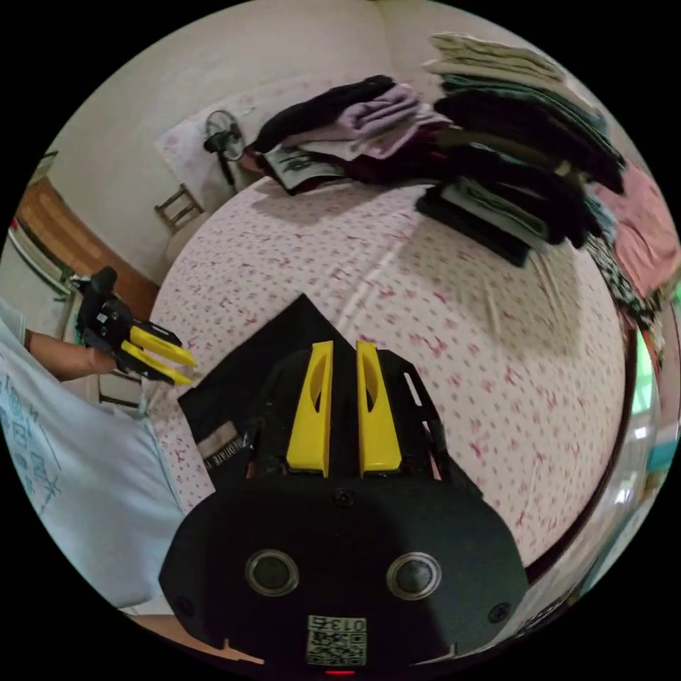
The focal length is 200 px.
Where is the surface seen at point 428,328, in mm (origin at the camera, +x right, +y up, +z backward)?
(118, 24, -253)

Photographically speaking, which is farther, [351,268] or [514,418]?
[351,268]

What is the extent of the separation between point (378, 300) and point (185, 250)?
60.6 centimetres

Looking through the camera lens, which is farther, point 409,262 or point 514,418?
point 409,262

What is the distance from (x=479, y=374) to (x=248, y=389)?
311 mm

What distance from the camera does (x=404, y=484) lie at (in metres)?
0.047

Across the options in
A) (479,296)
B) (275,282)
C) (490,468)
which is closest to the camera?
(490,468)

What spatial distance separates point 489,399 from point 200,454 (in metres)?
0.412

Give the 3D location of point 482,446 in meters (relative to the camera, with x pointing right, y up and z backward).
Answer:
(0.172, -0.122, -0.187)

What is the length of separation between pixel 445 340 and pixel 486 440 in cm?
14.0

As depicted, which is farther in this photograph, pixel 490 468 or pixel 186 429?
pixel 186 429

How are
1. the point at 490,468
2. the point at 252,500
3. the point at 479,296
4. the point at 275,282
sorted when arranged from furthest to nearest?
the point at 275,282 → the point at 479,296 → the point at 490,468 → the point at 252,500

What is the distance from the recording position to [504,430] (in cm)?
18.7

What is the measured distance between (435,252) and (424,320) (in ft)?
0.461

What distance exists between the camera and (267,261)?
35.3 centimetres

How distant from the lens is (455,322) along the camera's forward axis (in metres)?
0.249

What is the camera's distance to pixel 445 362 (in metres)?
0.233

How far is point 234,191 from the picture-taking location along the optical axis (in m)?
1.064

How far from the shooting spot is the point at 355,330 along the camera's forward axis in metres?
0.269

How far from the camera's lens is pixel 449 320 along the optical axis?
9.92 inches

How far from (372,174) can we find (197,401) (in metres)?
0.560

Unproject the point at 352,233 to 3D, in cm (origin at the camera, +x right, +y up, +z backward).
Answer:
(2.0, 21.2, -34.2)

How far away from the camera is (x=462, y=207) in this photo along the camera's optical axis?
263 mm
